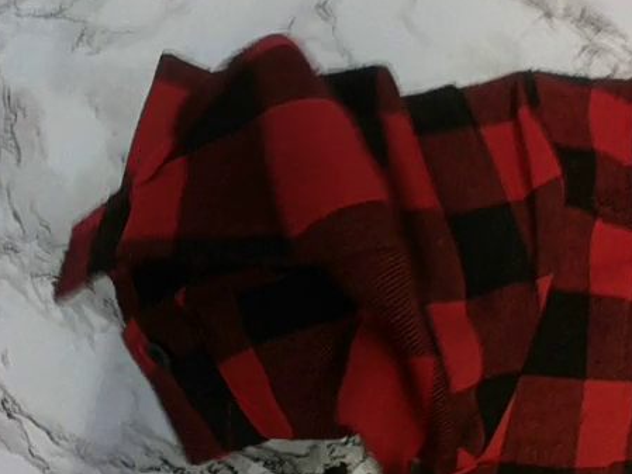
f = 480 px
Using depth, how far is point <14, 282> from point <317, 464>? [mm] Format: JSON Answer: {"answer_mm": 145}
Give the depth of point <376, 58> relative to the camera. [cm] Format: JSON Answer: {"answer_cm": 21.7}
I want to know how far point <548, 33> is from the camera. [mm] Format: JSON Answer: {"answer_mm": 238}
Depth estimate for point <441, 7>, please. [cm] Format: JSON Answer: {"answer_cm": 23.1}
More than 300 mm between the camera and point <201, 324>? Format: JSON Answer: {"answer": false}
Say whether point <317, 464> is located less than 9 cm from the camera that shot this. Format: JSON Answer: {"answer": false}
